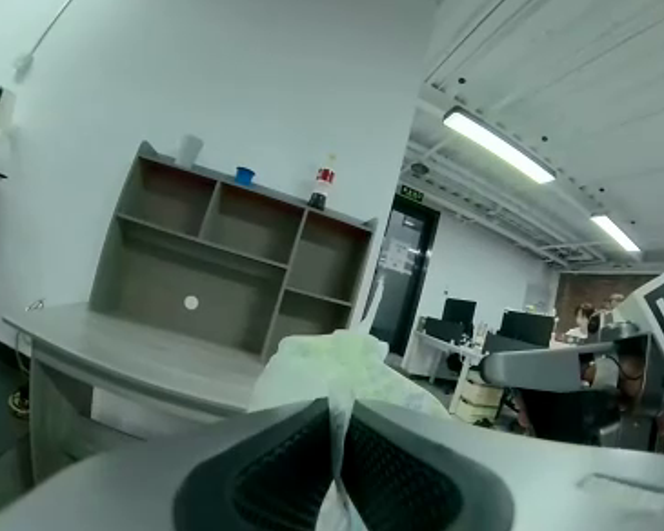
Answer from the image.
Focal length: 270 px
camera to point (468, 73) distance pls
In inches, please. 71.0
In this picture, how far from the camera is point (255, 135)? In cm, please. 101.6
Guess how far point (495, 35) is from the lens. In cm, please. 137.0
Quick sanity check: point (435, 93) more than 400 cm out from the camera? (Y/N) N
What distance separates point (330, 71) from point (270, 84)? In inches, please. 11.3
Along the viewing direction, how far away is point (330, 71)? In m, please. 1.102
